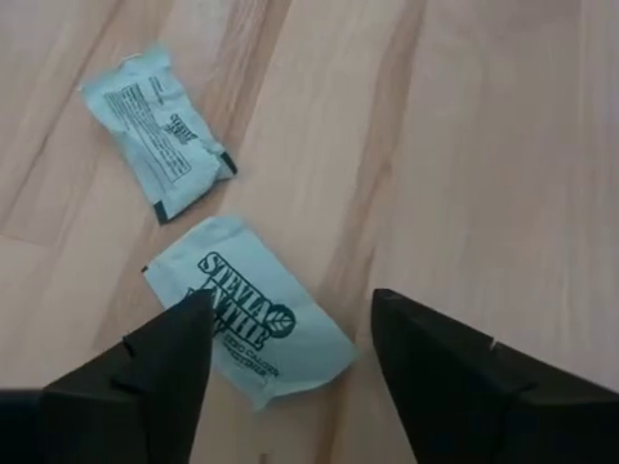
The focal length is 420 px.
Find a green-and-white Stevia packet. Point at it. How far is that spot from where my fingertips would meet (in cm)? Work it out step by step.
Where the fingertips would meet: pixel (290, 305), depth ~ 10.9 cm
Green-and-white Stevia packet: pixel (249, 316), depth ~ 11.1 cm
Ahead = object depth - fingertip depth = 11.1 - 10.9 = 0.2 cm
Right of the fingertips ~ -1.1 cm
Down from the fingertips ~ 0.3 cm
Distance = sqrt(ahead**2 + right**2 + down**2) = sqrt(0.2**2 + (-1.1)**2 + 0.3**2) = 1.2 cm
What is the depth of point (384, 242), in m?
0.118
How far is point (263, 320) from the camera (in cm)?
11.0
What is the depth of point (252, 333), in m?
0.110
